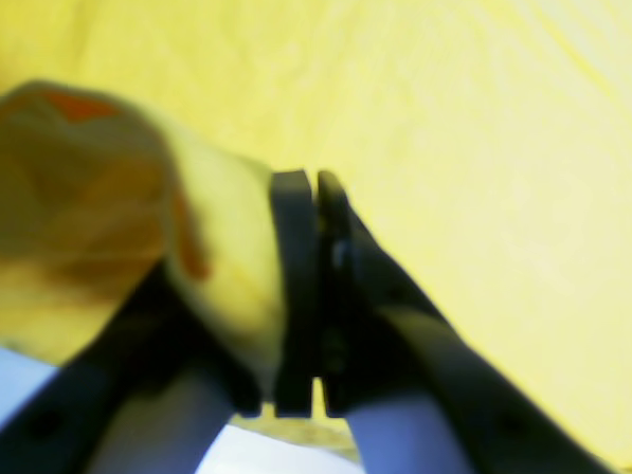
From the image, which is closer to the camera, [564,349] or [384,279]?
[384,279]

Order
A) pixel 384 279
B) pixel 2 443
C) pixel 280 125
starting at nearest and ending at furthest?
pixel 2 443
pixel 384 279
pixel 280 125

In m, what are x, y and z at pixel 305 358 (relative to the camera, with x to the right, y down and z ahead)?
(-0.002, 0.019, 0.092)

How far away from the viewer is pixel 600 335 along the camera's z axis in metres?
0.34

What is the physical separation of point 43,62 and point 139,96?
1.13 inches

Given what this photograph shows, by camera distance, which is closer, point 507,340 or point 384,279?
point 384,279

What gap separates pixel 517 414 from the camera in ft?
0.21

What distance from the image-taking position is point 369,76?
0.23 metres

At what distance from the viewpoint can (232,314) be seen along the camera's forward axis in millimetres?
85

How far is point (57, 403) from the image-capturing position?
6.5 centimetres

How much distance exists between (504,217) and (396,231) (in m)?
0.07

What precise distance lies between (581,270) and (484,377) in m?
0.29

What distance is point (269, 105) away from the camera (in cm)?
20.4

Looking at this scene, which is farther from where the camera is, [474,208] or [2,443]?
[474,208]

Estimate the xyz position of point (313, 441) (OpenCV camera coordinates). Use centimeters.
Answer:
(-0.1, 7.3, 20.9)

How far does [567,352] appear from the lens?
0.31 metres

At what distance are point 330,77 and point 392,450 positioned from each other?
166 millimetres

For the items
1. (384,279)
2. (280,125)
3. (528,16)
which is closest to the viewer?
(384,279)

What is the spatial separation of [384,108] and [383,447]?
175mm

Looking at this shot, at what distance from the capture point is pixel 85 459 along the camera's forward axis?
2.29 inches

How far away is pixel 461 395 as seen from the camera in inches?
2.65

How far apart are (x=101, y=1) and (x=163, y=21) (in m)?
0.02

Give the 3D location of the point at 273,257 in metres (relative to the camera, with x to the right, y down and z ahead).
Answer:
(-0.007, 0.003, 0.091)
